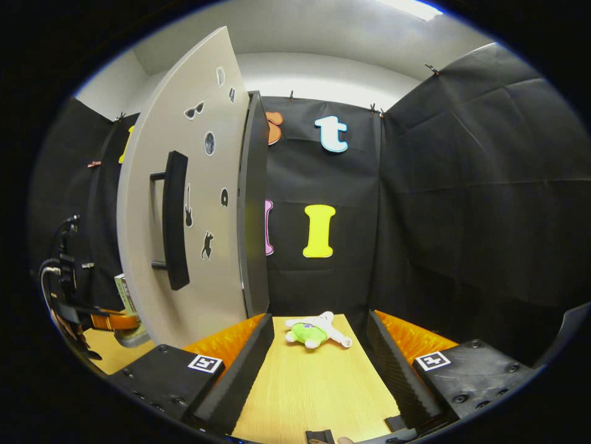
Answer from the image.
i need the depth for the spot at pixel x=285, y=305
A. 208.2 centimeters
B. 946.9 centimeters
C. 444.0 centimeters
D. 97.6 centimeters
D
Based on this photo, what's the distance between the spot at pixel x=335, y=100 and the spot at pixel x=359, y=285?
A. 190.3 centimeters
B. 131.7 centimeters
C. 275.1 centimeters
B
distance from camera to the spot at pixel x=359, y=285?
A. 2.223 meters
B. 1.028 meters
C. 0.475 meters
B
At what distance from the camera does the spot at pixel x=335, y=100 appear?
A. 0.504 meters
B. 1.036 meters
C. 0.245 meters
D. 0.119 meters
B
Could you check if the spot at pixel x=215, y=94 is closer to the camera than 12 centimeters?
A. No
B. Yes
A
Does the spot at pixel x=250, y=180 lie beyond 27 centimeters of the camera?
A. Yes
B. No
A
